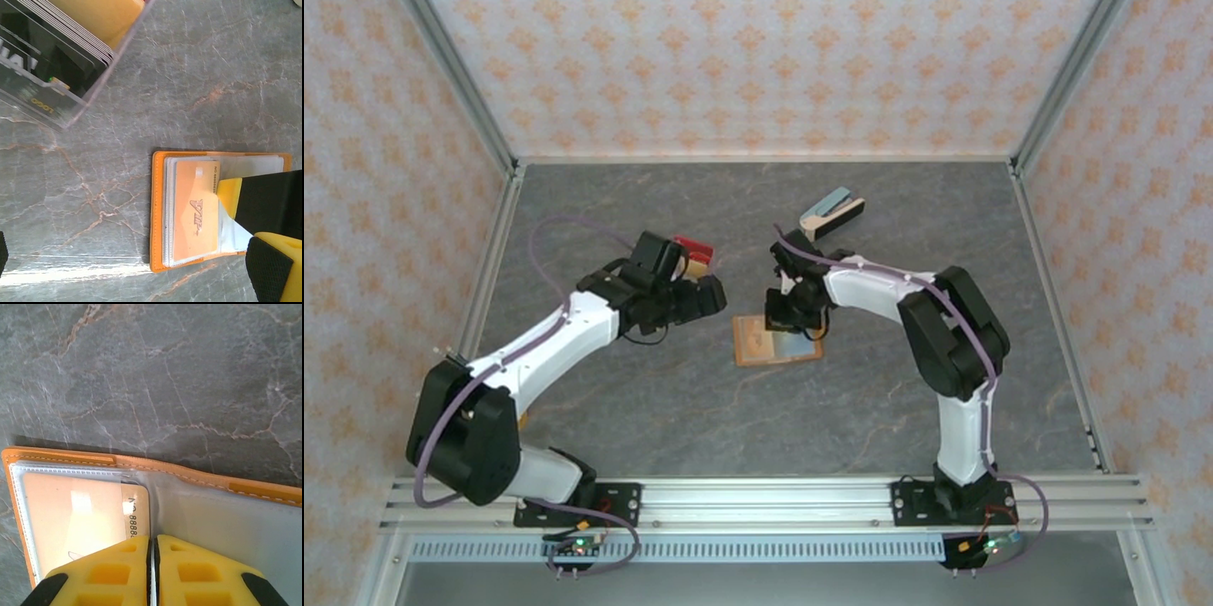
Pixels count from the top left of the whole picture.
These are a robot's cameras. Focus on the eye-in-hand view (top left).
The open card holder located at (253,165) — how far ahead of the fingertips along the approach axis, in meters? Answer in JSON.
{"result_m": 0.147}
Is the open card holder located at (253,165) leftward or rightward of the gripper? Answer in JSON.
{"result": "right"}
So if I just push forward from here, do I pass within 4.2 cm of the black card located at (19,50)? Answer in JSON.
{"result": false}
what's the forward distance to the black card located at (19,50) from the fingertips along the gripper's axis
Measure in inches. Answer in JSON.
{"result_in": 3.1}
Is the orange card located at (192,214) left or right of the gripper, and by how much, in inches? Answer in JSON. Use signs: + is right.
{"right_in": 2.3}
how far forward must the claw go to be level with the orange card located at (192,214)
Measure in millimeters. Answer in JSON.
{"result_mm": 105}
